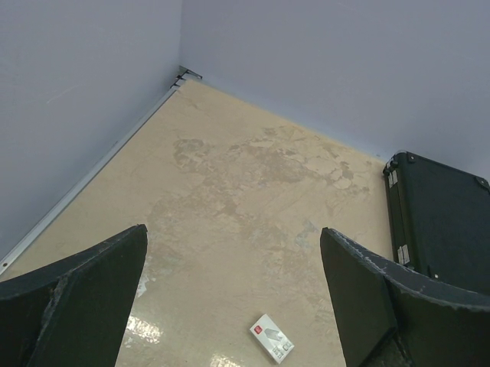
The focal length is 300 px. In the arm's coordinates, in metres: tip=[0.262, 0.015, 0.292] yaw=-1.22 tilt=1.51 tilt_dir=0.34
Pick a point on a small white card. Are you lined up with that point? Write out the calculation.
Small white card: at (269, 336)
Where the gripper would land if it went straight down: (190, 344)
Gap right in the image: about 0.096 m
Gap up in the image: about 0.012 m
Image right, in the arm's axes = (cos(yaw), sin(yaw)) = (cos(-1.22), sin(-1.22)) = (0.344, -0.939)
Image up, in the arm's axes = (-sin(yaw), cos(yaw)) = (0.939, 0.344)
Move = gap right * image right + gap up * image up = 0.096 * (0.344, -0.939) + 0.012 * (0.939, 0.344) = (0.044, -0.086) m
New position = tip + move = (0.262, 0.015) + (0.044, -0.086) = (0.306, -0.071) m
Length of the move = sqrt(0.044^2 + (-0.086)^2) = 0.097 m
Lined up (within 0.02 m)? 0.097 >= 0.02, so no
